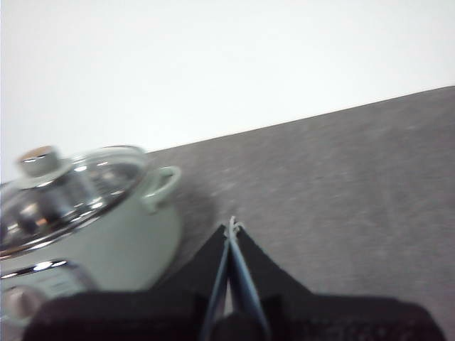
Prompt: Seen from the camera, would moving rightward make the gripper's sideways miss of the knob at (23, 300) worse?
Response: yes

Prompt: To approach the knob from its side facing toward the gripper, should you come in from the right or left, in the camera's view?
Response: right

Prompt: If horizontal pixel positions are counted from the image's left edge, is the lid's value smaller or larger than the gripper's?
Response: smaller

